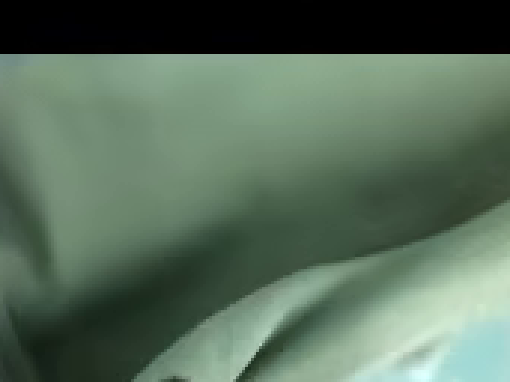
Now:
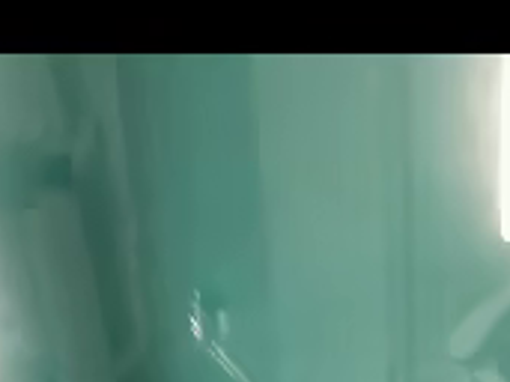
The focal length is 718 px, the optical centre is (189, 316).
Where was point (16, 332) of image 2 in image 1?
out of view
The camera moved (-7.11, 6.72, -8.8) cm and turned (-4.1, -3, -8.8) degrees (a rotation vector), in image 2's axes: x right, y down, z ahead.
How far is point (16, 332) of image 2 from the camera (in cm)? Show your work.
Match in image 1: out of view, so can't triangulate
Estimated depth ≈ 36.8 cm
